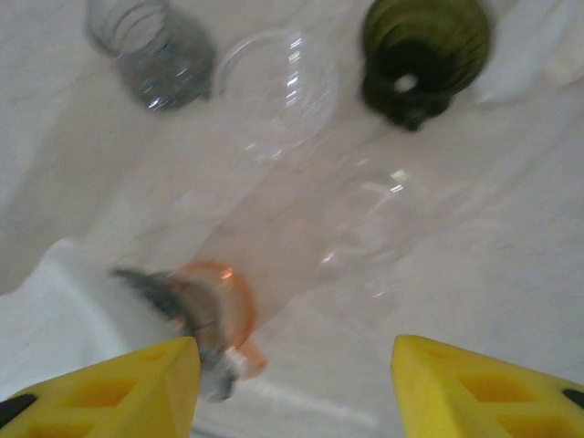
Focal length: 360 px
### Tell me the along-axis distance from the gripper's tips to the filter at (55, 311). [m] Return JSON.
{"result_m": 0.080}

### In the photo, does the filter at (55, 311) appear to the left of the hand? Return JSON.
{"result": true}

